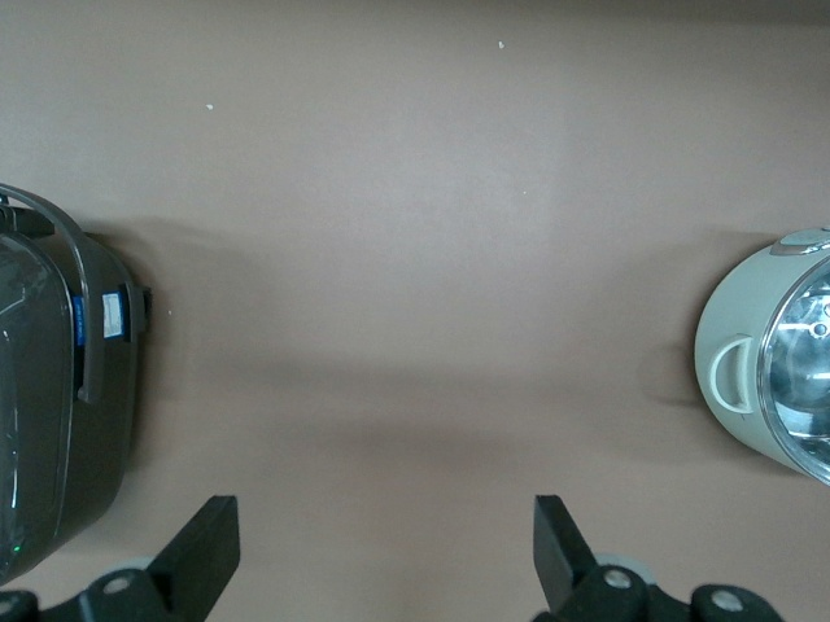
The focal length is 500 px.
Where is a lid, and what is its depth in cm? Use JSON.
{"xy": [35, 320], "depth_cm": 44.7}
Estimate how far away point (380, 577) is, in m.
0.616
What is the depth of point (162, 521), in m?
0.622
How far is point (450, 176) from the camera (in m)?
0.571
